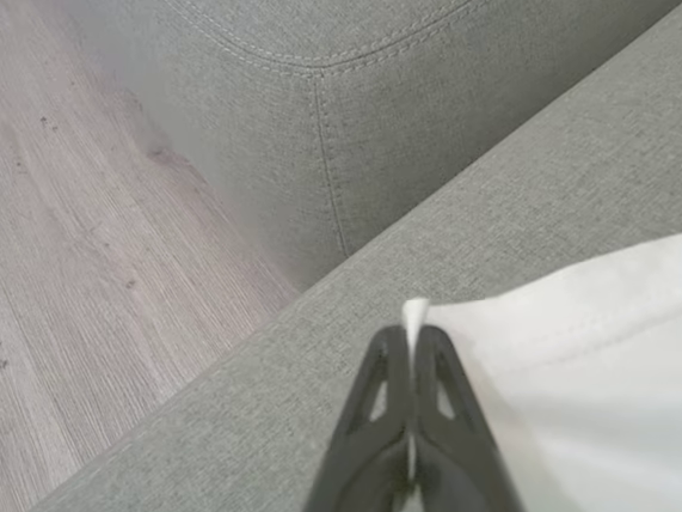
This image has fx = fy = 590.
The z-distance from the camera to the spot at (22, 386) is six hundred forty-nine millimetres.
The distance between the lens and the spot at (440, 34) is three hundred nine millimetres.
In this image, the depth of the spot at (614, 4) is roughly three hundred forty-one millimetres.
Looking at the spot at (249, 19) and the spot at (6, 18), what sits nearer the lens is the spot at (249, 19).
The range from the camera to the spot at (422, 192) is three hundred forty-two millimetres.
